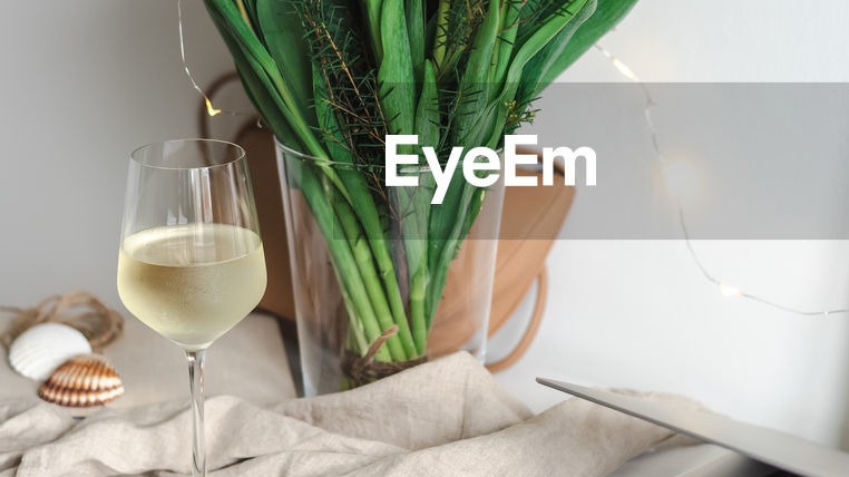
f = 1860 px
Give the depth of the glass vase relative to the camera. (in centimeters) Leave out the unit.

109.3

What's the straight distance from the glass vase seen at <384, 269> over to the wine glass seen at <193, 301> in centimeters? Leave out the unit.

17.5

Compute the depth of the wine glass in camera coordinates. (in centimeters) Leave out the unit.

94.2

